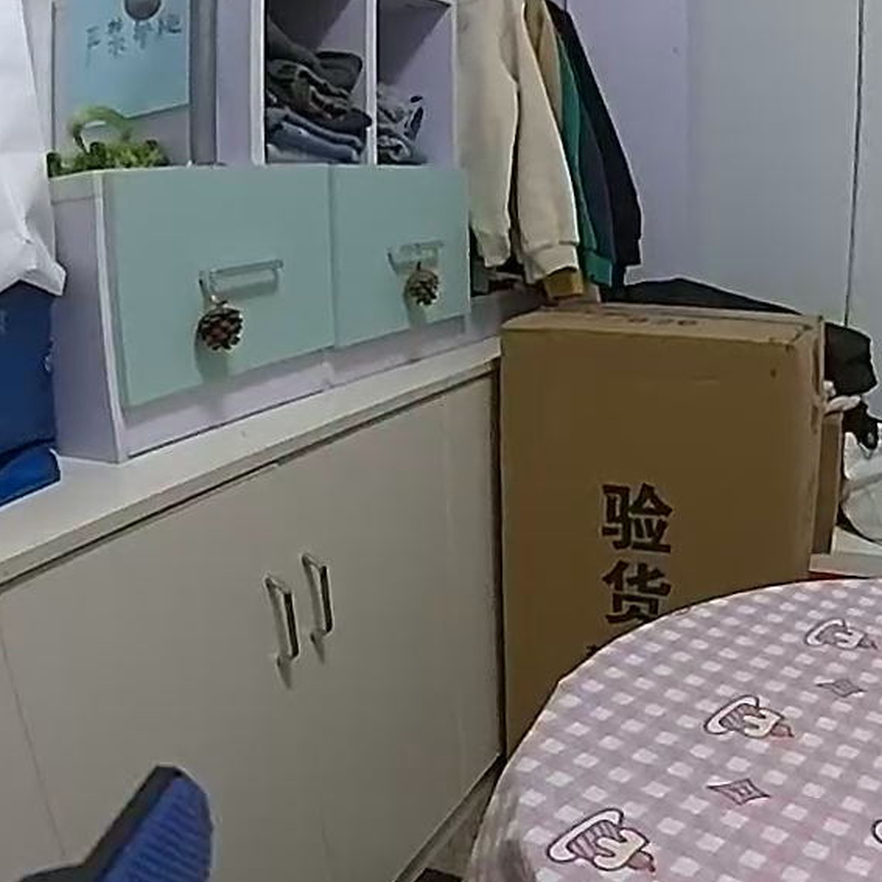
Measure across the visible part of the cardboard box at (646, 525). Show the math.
Actual size ≈ 47.1 cm
Edges: (503, 525), (814, 525)
Size in the image = 814 - 503 = 311 px
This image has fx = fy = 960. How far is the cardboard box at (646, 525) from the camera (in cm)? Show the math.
Depth = focal length * actual size / size in the image = 960 * 47.1 / 311 = 145.4 cm
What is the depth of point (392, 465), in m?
1.212
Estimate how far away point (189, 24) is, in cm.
94.3
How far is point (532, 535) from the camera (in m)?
1.476
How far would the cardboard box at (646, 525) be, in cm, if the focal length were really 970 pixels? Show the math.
Depth = focal length * actual size / size in the image = 970 * 47.1 / 311 = 146.9 cm
